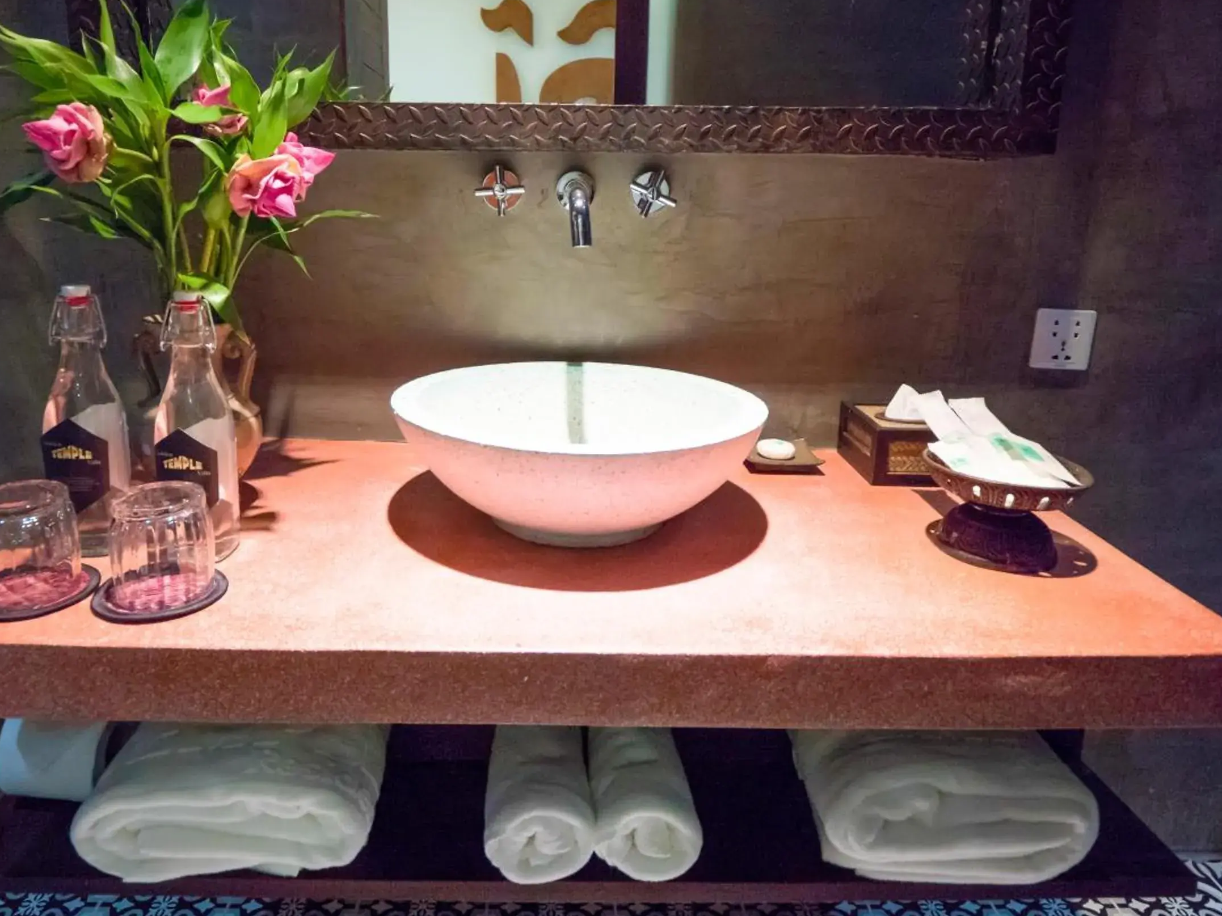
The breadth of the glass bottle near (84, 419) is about 8.3 cm.
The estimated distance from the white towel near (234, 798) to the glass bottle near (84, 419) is 40.6 cm.
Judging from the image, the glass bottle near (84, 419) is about 27.4 cm long.
